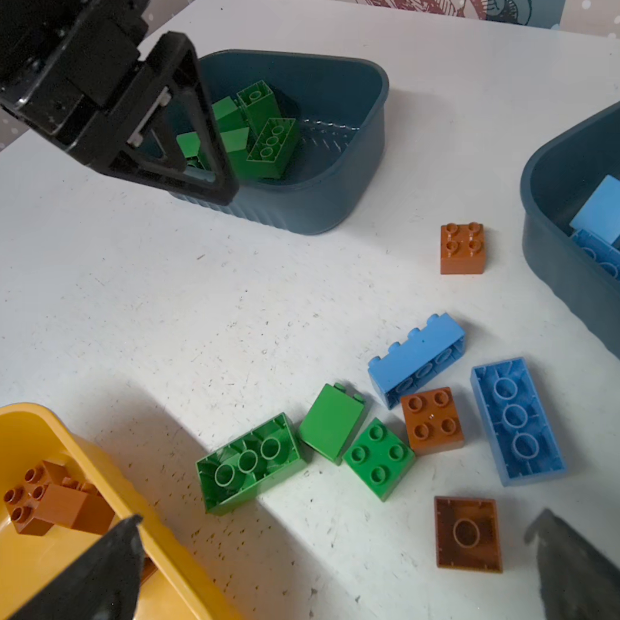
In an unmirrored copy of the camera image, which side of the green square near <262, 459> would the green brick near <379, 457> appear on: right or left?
Right.
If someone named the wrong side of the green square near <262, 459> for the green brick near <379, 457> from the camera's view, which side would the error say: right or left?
Left.
